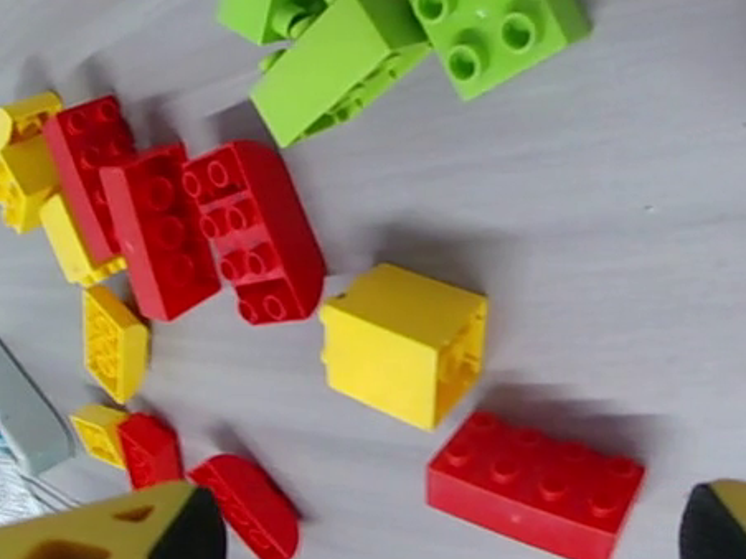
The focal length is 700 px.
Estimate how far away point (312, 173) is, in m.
0.23
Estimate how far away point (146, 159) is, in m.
0.24
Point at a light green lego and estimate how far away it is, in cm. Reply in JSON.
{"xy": [499, 9], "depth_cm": 15.6}
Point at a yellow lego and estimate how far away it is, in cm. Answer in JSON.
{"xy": [401, 350], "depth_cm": 18.8}
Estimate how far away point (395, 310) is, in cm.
19.9
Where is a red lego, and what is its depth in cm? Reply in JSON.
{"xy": [558, 497], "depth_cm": 18.8}
